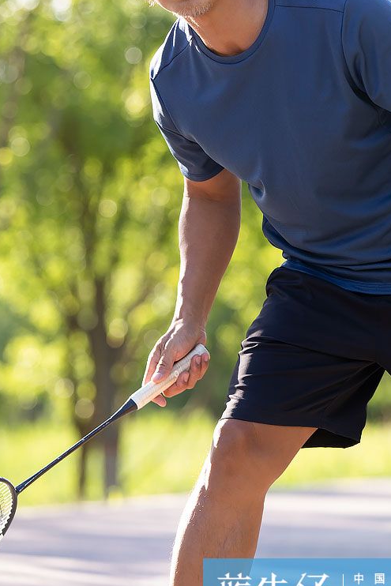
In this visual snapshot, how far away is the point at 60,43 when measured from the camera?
26.4m

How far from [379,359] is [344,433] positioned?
0.24m

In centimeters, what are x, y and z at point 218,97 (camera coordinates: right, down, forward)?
(5, -46, 611)

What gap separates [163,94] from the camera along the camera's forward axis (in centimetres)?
643

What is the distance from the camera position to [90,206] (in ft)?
100

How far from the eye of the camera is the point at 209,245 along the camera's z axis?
272 inches

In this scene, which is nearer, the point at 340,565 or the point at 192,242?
the point at 192,242

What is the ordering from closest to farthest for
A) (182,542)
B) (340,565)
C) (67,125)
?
(182,542)
(340,565)
(67,125)

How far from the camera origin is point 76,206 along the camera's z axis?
1197 inches

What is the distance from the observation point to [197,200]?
702 centimetres

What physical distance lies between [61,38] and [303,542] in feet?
46.1

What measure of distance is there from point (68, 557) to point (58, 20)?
14.7 meters

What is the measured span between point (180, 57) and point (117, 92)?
22235 millimetres

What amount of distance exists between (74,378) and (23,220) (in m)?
4.94

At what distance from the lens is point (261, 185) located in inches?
244

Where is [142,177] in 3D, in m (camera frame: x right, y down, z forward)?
(-0.62, -1.35, 30.47)

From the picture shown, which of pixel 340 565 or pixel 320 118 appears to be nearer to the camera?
pixel 320 118

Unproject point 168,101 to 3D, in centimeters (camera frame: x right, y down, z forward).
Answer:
(-7, -47, 639)

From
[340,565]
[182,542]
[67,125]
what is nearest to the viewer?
[182,542]

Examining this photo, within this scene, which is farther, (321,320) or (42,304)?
(42,304)

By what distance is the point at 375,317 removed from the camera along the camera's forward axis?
6.20m

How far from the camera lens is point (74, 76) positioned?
1076 inches

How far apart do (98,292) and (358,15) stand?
2549cm
